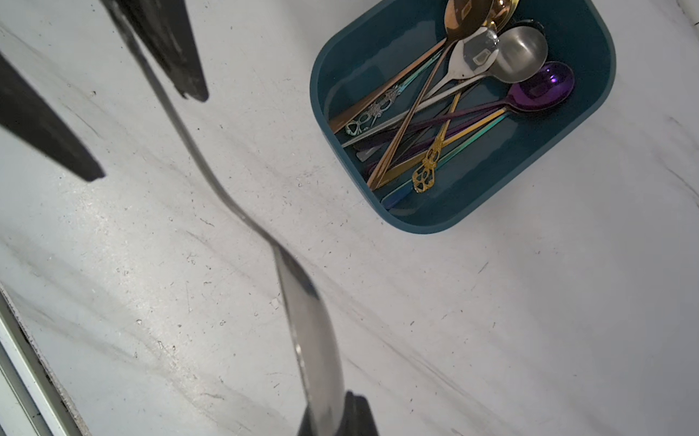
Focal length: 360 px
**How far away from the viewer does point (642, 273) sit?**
Relative to the camera, point (642, 273) sits at a depth of 38.2 cm.

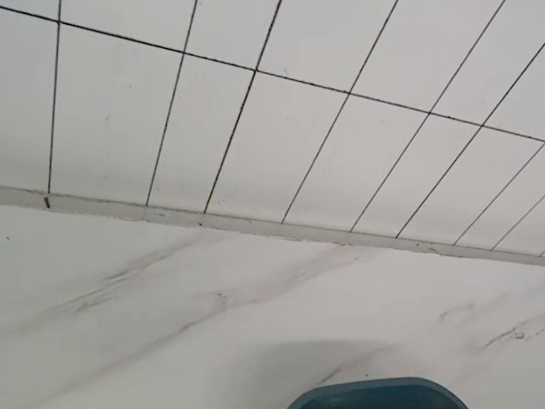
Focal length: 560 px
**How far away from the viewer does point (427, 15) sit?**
Relative to the camera, point (427, 15) sits at a depth of 40.5 cm.

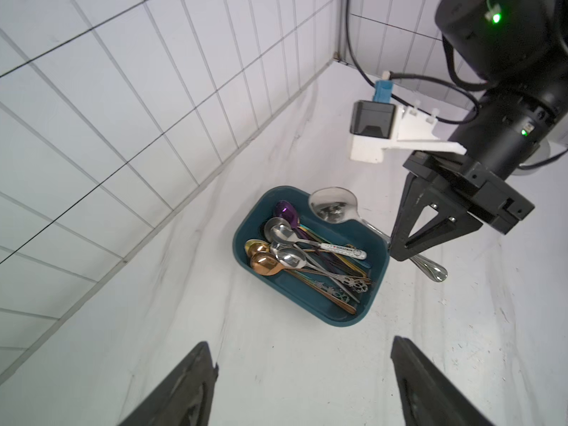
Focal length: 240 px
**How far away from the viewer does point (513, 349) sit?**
Relative to the camera, point (513, 349) sits at a depth of 33.7 cm.

